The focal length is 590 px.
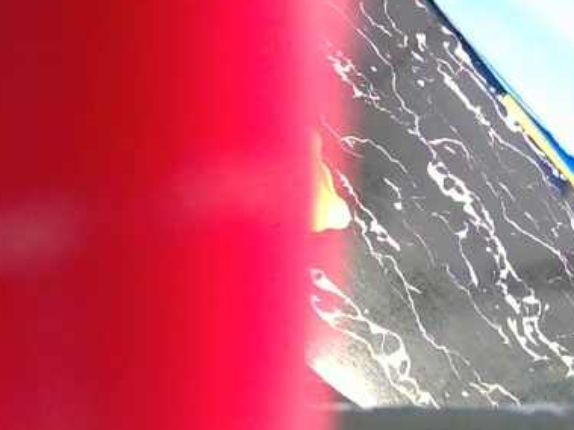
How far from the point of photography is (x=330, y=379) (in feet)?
1.11

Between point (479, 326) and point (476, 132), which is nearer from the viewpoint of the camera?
point (479, 326)

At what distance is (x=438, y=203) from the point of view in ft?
1.48

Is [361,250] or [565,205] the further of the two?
[565,205]

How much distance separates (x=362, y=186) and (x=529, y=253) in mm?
157

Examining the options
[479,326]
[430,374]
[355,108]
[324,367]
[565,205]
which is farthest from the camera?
[565,205]

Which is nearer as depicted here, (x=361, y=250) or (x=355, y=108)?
(x=361, y=250)

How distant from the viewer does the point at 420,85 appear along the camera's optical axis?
1.671 ft

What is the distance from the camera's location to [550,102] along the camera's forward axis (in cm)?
58.2

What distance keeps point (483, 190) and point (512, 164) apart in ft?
0.19

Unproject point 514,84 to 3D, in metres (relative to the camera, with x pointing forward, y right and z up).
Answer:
(0.571, 0.210, 0.122)

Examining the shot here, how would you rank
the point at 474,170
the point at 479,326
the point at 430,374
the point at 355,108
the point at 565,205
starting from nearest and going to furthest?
the point at 430,374 < the point at 479,326 < the point at 355,108 < the point at 474,170 < the point at 565,205

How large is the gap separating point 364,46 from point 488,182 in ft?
0.49

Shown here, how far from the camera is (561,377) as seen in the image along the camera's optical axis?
433 mm

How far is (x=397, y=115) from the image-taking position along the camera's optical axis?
1.562ft

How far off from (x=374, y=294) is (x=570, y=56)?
0.41m

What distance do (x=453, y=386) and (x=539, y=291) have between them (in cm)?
13.1

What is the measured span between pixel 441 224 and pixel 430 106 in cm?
11.4

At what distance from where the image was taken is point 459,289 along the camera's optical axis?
16.59 inches

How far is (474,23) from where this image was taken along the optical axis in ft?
1.94

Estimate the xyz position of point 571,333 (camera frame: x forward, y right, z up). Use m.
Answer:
(0.460, 0.213, -0.090)

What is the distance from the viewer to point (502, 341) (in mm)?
420

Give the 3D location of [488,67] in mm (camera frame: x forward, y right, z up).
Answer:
(571, 187, 138)
